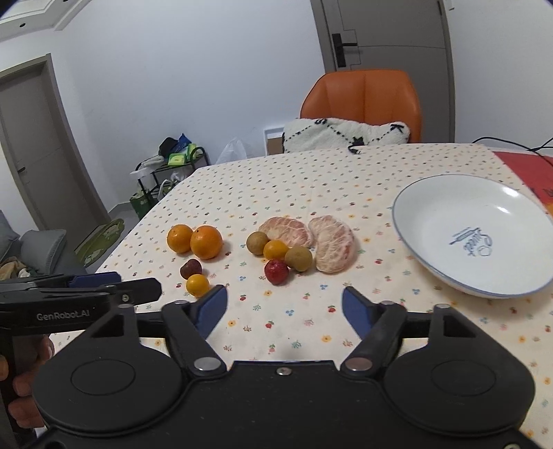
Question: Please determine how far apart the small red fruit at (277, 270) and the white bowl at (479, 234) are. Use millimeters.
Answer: 230 mm

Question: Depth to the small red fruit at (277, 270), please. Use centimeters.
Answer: 24.7 cm

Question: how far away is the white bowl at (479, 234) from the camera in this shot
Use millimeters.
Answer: 231 mm

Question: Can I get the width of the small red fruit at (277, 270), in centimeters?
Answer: 2.3 cm

